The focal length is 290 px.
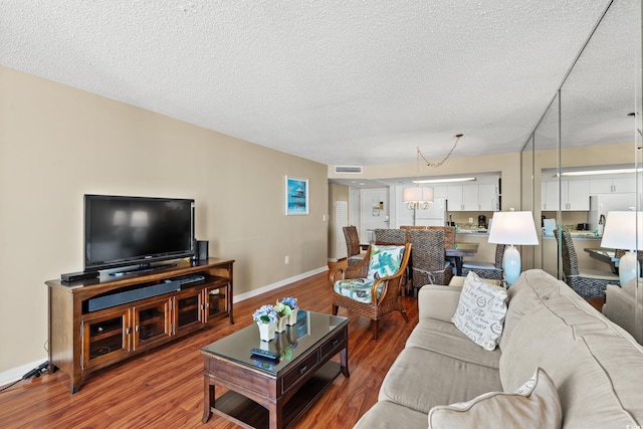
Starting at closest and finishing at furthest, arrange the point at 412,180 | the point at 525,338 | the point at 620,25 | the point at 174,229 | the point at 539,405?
the point at 539,405 → the point at 525,338 → the point at 620,25 → the point at 174,229 → the point at 412,180

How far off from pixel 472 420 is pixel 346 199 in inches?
292

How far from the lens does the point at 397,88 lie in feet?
8.02

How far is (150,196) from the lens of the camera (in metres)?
2.98

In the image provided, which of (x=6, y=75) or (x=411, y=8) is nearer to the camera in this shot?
(x=411, y=8)

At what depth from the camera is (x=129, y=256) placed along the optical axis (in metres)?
2.55

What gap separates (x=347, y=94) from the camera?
2570 mm

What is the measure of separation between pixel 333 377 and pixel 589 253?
6.07ft

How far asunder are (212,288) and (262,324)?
4.50 feet

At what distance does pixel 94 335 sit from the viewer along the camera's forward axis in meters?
2.15

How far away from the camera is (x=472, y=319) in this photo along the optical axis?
185 centimetres

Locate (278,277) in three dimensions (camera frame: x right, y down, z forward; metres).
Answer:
(-0.71, 1.05, 4.78)

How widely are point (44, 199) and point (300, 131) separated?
8.32 ft

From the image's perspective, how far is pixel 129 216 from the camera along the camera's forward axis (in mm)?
2553

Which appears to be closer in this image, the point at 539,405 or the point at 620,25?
the point at 539,405

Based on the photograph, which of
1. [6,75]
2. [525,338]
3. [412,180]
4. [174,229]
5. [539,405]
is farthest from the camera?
[412,180]

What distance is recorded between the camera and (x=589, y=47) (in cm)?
182

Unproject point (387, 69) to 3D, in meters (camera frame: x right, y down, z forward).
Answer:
(0.48, -1.07, 2.13)

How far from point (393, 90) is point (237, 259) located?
2.88m

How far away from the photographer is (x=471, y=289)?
6.40ft

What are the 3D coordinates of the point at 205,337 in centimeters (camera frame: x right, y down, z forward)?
(-115, 121, 286)

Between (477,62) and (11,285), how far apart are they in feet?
12.3

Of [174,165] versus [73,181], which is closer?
[73,181]
